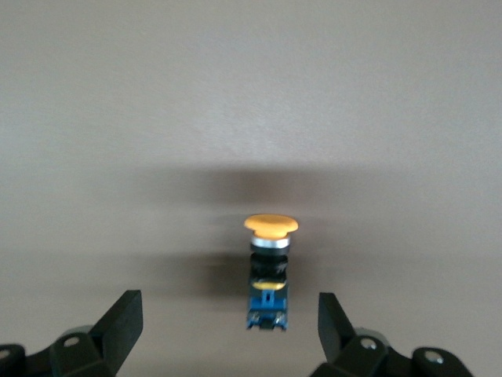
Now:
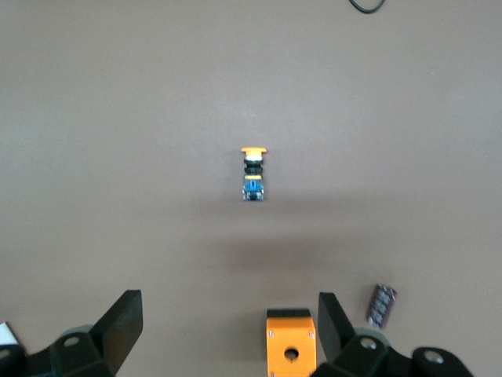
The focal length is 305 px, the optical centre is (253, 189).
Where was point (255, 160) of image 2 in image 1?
[271, 248]
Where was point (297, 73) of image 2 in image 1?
[366, 70]
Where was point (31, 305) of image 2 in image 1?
out of view
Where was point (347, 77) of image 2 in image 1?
[465, 84]
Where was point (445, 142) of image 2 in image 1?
out of view
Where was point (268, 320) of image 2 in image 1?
out of view
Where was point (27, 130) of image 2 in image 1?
out of view
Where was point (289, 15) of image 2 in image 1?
out of view
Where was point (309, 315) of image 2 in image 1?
out of view
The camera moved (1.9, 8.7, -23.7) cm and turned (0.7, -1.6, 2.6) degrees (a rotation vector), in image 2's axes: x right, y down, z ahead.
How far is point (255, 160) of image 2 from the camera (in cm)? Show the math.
Match in image 1: (271, 248)
Lens distortion: small
With the camera's turn undone = (271, 248) rotated by (-0.7, 1.6, -2.6) degrees = (282, 251)
Disparity in y = 251 - 160 = 91 px
Pixels from centre = 251 - 189 = 62 px
Depth = (focal length * move down - pixels from centre * move ahead) / disparity = (305 * 8.7 - 62 * (-23.7)) / 91 = (2653.5 - (-1469.4)) / 91 = 4122.9 / 91 = 45.3 cm
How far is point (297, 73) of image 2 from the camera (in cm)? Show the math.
Match in image 1: (366, 70)
Lens distortion: small
With the camera's turn undone = (366, 70) rotated by (-0.7, 1.6, -2.6) degrees = (370, 68)
Disparity in x = 370 - 297 = 73 px
Pixels from centre = 370 - 253 = 117 px
Depth = (focal length * move right - pixels from centre * move ahead) / disparity = (305 * 1.9 - 117 * (-23.7)) / 73 = (579.5 - (-2772.9)) / 73 = 3352.4 / 73 = 45.9 cm
